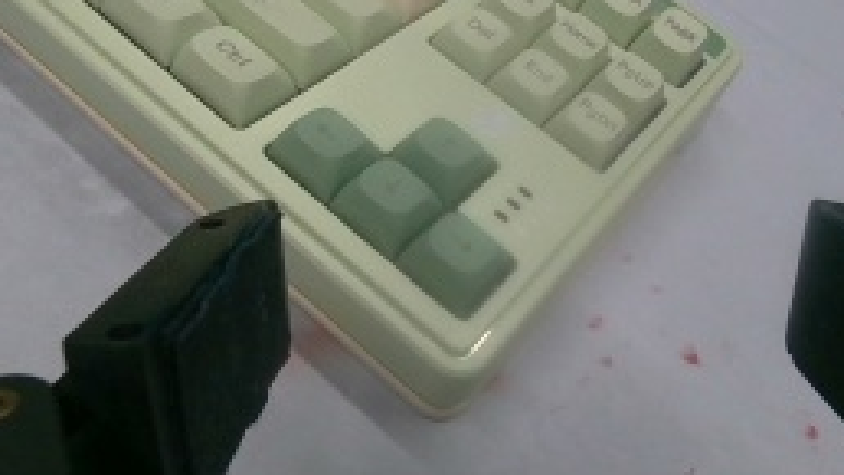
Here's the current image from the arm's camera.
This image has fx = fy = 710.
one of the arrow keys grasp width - 1.7 cm
